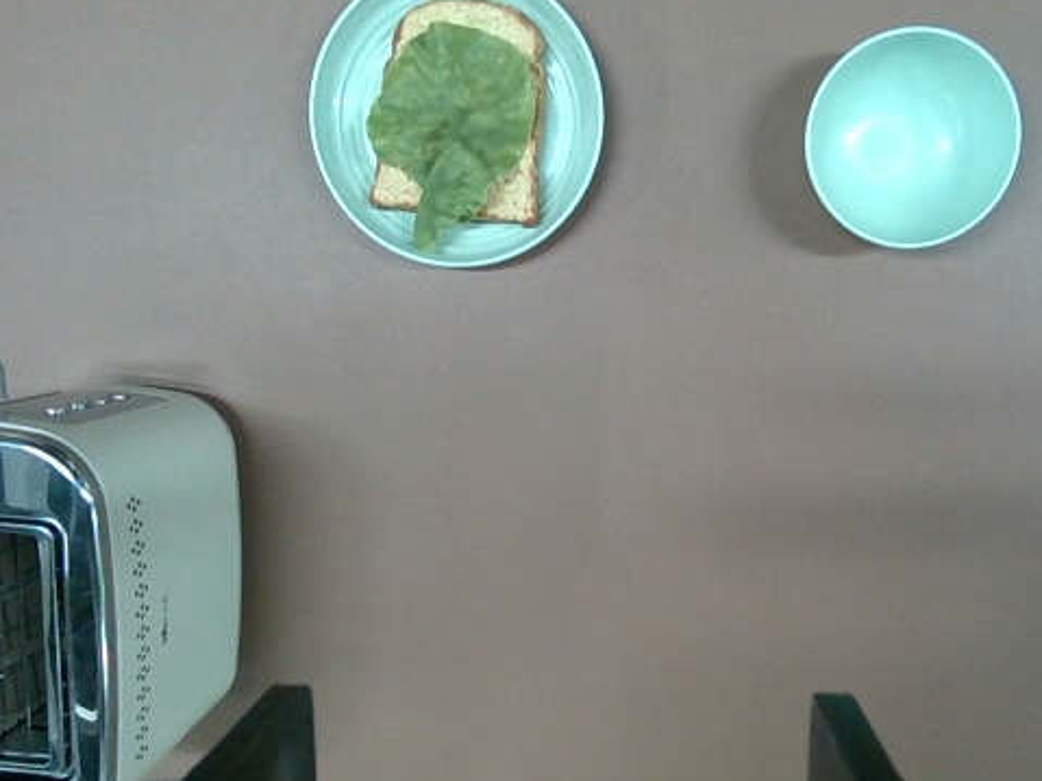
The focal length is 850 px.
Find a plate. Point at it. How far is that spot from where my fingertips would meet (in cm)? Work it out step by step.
Where the fingertips would meet: at (563, 739), depth ≈ 16.4 cm
Plate: at (355, 53), depth ≈ 56.7 cm
Ahead = object depth - fingertip depth = 56.7 - 16.4 = 40.3 cm
Right of the fingertips ≈ -16.6 cm
Down from the fingertips ≈ -31.1 cm
Straight-line distance = sqrt(ahead^2 + right^2 + down^2) = sqrt(40.3^2 + (-16.6)^2 + (-31.1)^2) = 53.5 cm
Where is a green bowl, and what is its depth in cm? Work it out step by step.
Pixel: (916, 112)
Edge pixels: (834, 216), (992, 58)
Size in pixels = sqrt((992 - 834)^2 + (216 - 58)^2) = 223 px
Real size ≈ 13.6 cm
Depth = focal length * real size / size in pixels = 850 * 13.6 / 223 = 51.8 cm
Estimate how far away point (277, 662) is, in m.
0.657
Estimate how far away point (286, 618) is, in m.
0.651
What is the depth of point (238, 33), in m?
0.581
